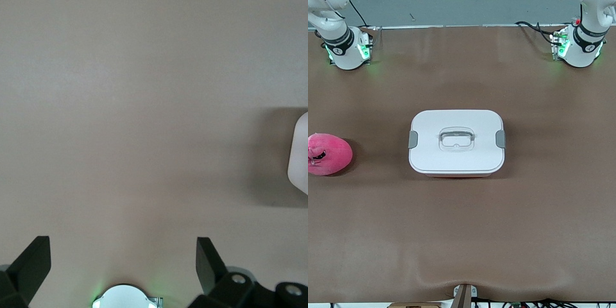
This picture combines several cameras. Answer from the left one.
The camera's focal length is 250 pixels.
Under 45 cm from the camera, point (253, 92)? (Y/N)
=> N
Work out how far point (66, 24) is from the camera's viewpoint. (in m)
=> 0.569 m
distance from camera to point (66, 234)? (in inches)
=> 26.4 in
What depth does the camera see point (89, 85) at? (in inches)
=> 23.5 in
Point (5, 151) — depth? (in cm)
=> 62.2 cm
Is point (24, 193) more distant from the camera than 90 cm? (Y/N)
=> N
